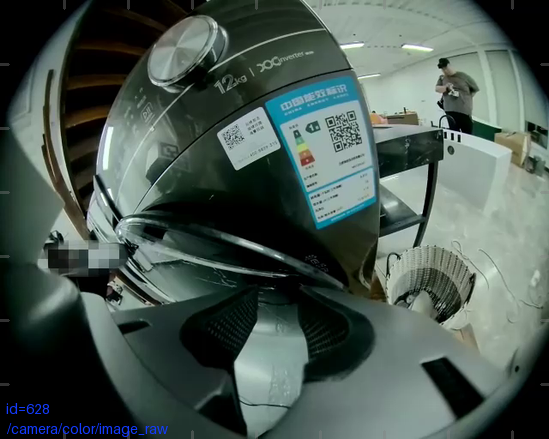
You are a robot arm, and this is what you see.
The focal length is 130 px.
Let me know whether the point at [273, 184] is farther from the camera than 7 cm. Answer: yes
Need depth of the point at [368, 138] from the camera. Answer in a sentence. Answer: The depth is 8.6 cm.
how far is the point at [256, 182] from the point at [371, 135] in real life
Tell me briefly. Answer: Somewhere around 11.1 cm.
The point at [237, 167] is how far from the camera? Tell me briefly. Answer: Close to 10.5 cm.
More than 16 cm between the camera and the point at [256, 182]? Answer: no
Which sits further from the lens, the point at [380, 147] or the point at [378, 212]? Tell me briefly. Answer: The point at [380, 147].
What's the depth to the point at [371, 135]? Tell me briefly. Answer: About 8.5 cm from the camera.
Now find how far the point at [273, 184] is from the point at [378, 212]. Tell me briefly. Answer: About 12.2 cm apart.
